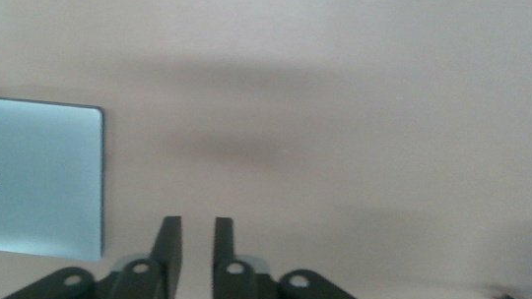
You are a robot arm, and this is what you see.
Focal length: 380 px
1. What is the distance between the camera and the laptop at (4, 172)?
The camera is 19.2 in from the laptop at (4, 172).
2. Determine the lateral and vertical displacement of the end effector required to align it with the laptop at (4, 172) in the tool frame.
Aligning the claw with the laptop at (4, 172) in the gripper's own frame takes 10.7 in to the left and 2.7 in down.
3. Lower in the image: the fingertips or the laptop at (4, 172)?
In the image, the fingertips appear lower than the laptop at (4, 172).
